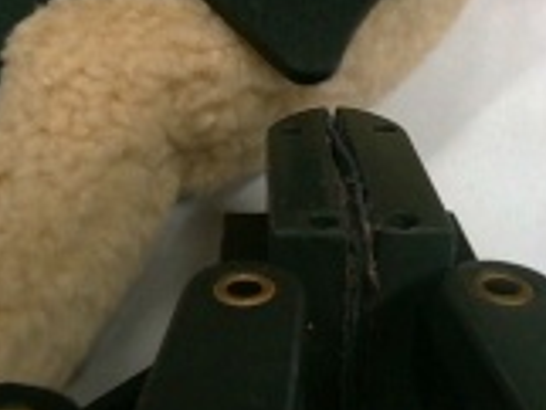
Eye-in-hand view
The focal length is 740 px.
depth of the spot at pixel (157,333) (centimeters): 10.6
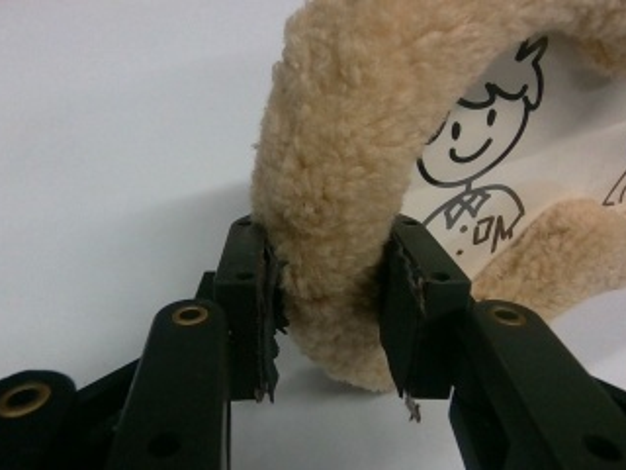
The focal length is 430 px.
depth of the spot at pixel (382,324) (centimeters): 9.5
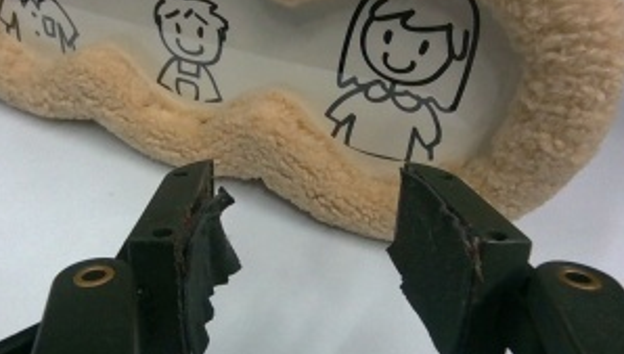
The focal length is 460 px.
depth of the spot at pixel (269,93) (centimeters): 18.7
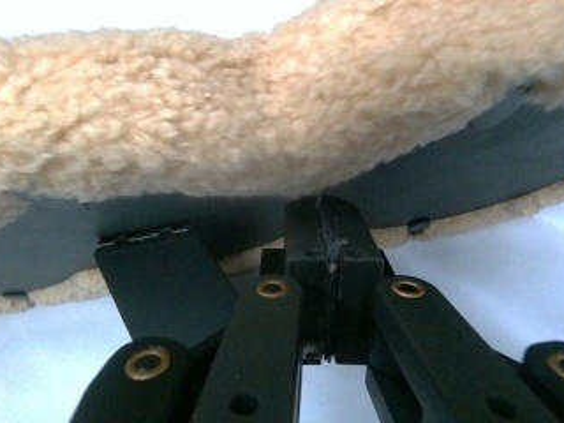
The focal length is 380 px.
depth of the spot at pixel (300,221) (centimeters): 9.2
